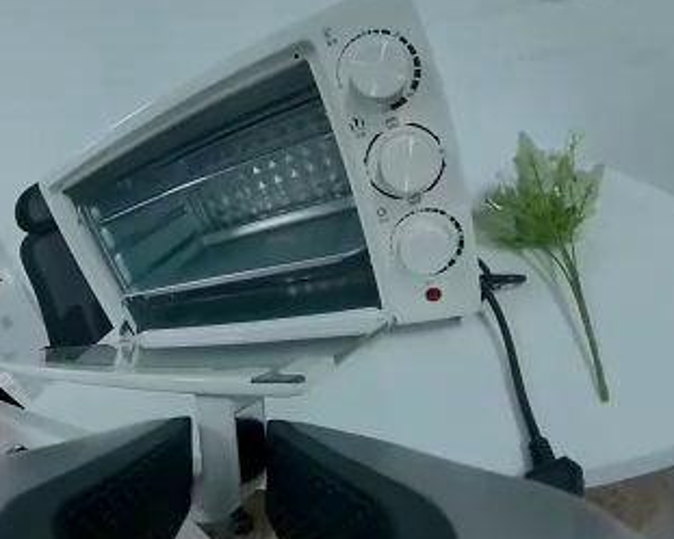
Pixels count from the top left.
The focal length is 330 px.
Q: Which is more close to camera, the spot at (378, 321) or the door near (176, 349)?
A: spot at (378, 321)
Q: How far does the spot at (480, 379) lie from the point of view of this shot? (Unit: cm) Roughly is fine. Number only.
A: 24
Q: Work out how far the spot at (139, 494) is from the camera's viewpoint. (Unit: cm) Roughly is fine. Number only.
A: 7
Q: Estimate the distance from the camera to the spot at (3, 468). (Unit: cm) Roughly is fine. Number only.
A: 4
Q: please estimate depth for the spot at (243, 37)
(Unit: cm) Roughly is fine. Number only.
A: 58
